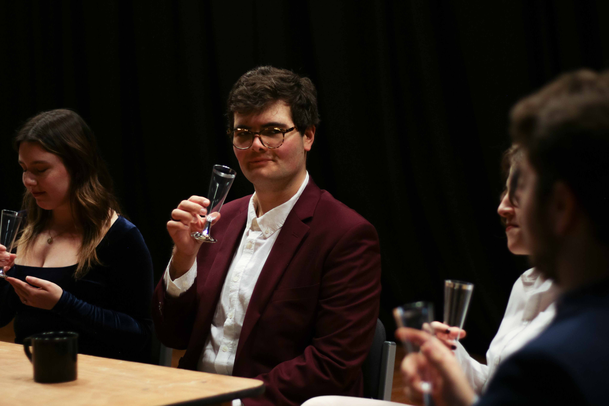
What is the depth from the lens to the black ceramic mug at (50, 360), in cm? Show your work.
Edge pixels: (24, 353), (77, 353)
Actual size across the line of sight ≈ 11.0 cm
Size in the image = 77 − 24 = 53 px
Focal length ≈ 2240 px
Distance from the camera = focal length × actual size / size in the image = 2240 × 11.0 / 53 = 464.9 cm
